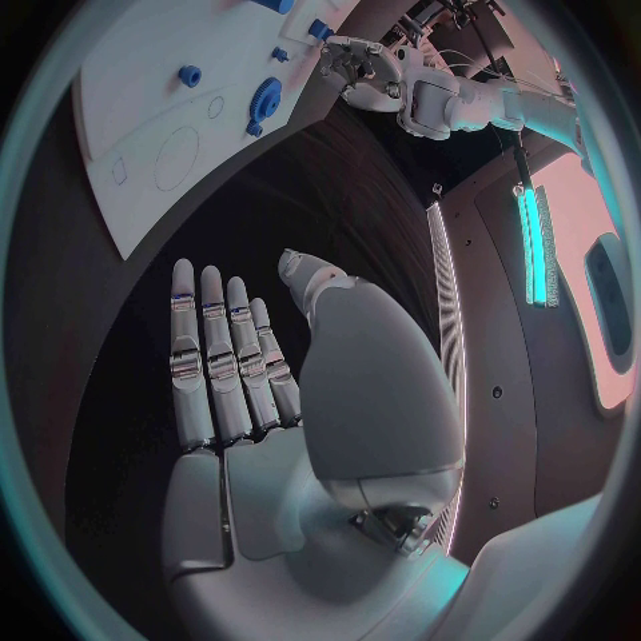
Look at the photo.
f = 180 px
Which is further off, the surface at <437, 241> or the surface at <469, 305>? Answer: surface at <437, 241>
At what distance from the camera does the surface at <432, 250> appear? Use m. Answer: 2.21
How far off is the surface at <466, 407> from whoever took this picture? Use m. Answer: 1.16
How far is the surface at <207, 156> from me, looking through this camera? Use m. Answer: 0.18
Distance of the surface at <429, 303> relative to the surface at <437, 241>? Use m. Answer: 1.20
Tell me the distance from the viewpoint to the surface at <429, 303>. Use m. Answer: 1.63
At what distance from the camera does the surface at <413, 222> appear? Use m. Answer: 1.85
